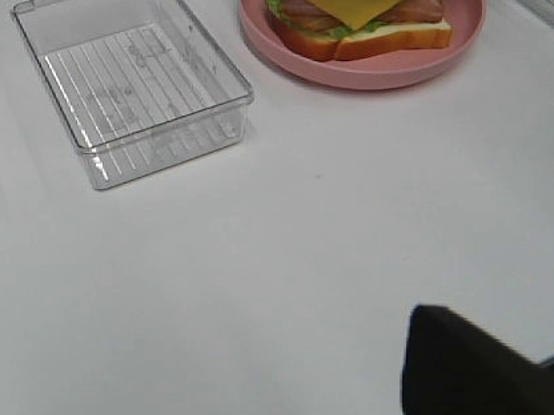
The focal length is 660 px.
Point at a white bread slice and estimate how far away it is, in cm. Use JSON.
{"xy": [394, 37], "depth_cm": 55.0}
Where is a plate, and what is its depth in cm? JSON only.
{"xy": [401, 68], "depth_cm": 54.8}
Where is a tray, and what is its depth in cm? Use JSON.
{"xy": [149, 97], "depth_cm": 54.2}
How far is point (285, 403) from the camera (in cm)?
36.8
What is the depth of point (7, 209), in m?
0.469
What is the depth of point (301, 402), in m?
0.368
